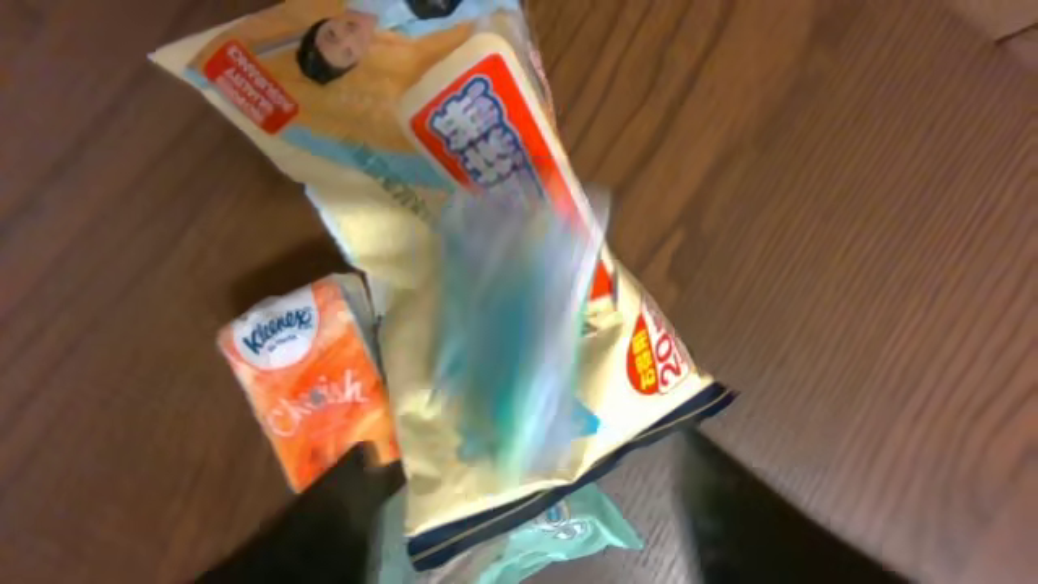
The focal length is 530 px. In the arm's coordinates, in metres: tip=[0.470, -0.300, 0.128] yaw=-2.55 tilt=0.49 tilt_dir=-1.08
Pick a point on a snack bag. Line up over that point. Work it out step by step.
Snack bag: pixel (406, 179)
Going straight down, the gripper lands at: (502, 411)
Gap right in the image ≈ -0.034 m
Gap up in the image ≈ 0.080 m
Image right, in the arm's axes = (cos(yaw), sin(yaw)) = (cos(-2.55), sin(-2.55)) = (-0.830, -0.558)
Image up, in the arm's axes = (-sin(yaw), cos(yaw)) = (0.558, -0.830)
Move = gap right × image right + gap up × image up = -0.034 × (-0.830, -0.558) + 0.080 × (0.558, -0.830) = (0.073, -0.047) m
Target = tip + move = (0.470, -0.300) + (0.073, -0.047) = (0.543, -0.347) m
Distance to move = √(0.073² + (-0.047)²) = 0.087 m
Lined up before the move (within 0.02 m)? 0.087 ≥ 0.02, so no
